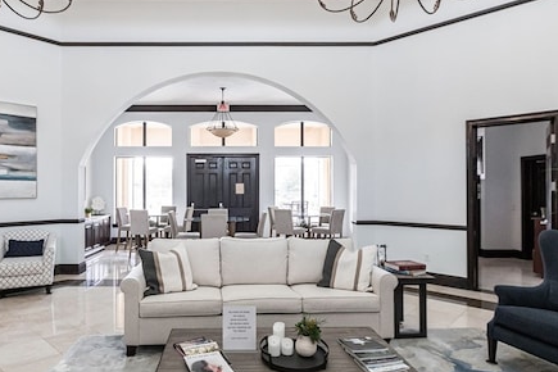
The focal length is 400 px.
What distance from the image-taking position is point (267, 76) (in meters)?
6.32

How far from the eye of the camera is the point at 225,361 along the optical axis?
2.37 meters

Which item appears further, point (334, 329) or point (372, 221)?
point (372, 221)

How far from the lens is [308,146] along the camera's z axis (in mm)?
10944

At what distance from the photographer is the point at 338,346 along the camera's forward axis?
2.71 m

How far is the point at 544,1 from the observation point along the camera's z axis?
5111 mm

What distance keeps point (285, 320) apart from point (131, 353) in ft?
4.42

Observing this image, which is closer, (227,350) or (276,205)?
(227,350)

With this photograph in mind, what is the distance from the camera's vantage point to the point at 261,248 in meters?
4.13

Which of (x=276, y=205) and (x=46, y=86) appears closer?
(x=46, y=86)

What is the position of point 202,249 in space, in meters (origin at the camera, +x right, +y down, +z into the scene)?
(-0.79, 0.64, 4.01)

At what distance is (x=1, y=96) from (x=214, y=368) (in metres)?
5.24

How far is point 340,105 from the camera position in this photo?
6479mm

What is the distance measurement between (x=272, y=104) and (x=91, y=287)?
6643 mm

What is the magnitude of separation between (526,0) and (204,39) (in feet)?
13.8

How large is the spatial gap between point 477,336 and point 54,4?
268 inches

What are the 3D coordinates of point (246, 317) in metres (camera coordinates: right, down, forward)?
(-0.21, 0.83, 2.52)

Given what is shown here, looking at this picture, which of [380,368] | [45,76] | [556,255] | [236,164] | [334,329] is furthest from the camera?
[236,164]

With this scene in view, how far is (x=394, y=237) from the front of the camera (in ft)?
20.7

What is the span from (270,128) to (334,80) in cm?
429

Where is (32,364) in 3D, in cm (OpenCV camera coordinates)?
(-200, 146, 305)

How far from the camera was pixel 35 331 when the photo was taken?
12.3 feet

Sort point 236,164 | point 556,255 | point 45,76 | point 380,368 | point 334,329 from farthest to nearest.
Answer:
point 236,164, point 45,76, point 556,255, point 334,329, point 380,368
